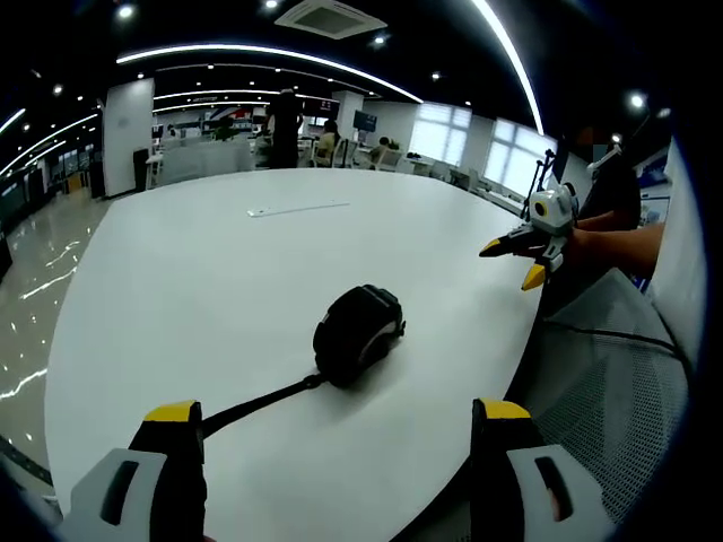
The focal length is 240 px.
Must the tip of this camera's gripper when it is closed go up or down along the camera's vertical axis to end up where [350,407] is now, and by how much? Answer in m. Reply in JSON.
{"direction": "down", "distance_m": 0.053}

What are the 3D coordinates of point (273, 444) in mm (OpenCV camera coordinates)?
(-61, 130, 159)

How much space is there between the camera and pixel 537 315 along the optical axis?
37.0 cm

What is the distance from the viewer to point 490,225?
33.96 inches

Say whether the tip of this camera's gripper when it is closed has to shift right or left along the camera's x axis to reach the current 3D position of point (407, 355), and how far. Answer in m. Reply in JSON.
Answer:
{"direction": "right", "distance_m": 0.063}

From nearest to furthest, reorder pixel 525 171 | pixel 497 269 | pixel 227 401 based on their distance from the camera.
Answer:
pixel 227 401 < pixel 497 269 < pixel 525 171

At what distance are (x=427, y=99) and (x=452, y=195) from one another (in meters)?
6.26

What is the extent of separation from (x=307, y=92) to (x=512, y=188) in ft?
19.98

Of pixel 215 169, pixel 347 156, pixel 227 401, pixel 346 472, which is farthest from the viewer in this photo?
pixel 347 156

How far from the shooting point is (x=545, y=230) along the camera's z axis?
0.987ft

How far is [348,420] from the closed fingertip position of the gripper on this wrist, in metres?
0.10

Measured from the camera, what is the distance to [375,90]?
204.19 inches

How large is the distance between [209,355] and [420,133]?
23.805ft

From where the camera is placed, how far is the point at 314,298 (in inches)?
12.45

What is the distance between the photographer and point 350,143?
3.27m

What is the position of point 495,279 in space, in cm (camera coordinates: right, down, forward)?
(32.2, -1.3, 45.8)

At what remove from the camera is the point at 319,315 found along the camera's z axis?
0.961 ft

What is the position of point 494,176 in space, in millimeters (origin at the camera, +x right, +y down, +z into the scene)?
(3454, -2583, 4519)

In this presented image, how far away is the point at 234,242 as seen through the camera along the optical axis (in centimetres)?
40.8

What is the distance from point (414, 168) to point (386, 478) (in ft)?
18.43

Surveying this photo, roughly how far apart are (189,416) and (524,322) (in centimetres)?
47.2

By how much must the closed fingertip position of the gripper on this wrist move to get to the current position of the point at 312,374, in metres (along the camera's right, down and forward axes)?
(-0.039, 0.028, 0.106)

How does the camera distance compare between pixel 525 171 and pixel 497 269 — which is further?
pixel 525 171

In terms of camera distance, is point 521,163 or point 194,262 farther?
point 521,163

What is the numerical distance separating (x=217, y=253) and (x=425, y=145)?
22.726 feet

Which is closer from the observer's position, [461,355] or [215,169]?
[461,355]

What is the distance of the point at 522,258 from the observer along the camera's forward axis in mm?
633
